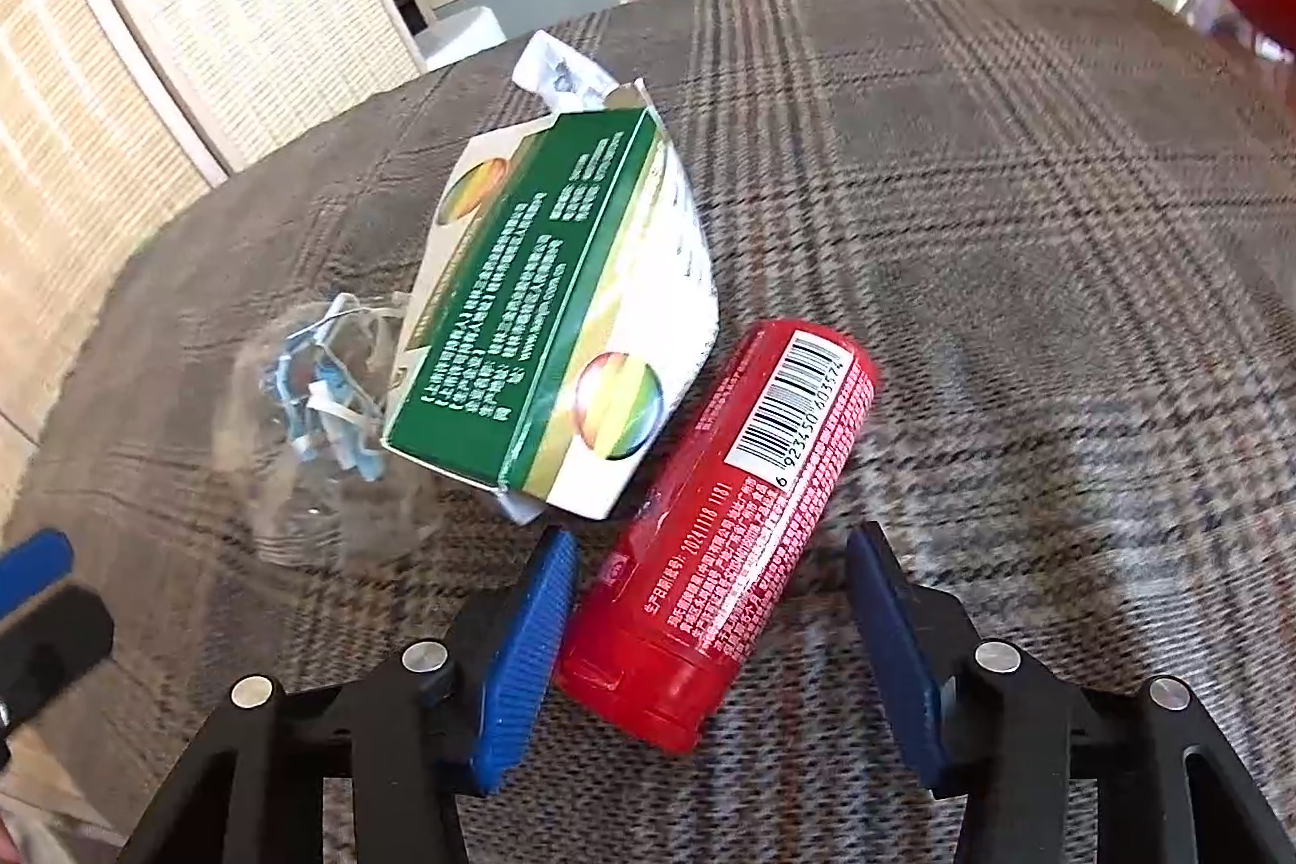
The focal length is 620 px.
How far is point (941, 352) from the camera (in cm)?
14.8
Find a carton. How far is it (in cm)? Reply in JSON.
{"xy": [560, 322], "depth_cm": 10.9}
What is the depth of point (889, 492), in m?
0.131
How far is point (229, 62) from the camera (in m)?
0.547
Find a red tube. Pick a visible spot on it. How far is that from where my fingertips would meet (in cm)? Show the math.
Where the fingertips would meet: pixel (712, 559), depth ~ 12.9 cm
Red tube: pixel (738, 520), depth ~ 11.0 cm
Forward = object depth - fingertip depth = 11.0 - 12.9 = -1.9 cm
Right of the fingertips ~ 0.5 cm
Down from the fingertips ~ -1.3 cm
Distance = sqrt(forward**2 + right**2 + down**2) = sqrt((-1.9)**2 + 0.5**2 + (-1.3)**2) = 2.4 cm
